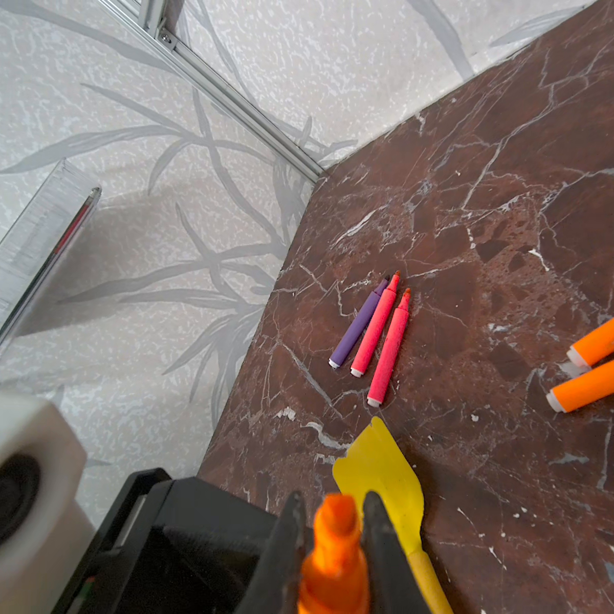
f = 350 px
right or left: gripper position relative to the purple pen near [358, 323] in the photo? Left
When the purple pen near [358, 323] is the comparison point, does the orange pen near [335, 564] sit closer to the camera or farther from it? Closer
For moving the purple pen near [358, 323] to the orange pen near [335, 564], state the direction in the image: up or down. Down
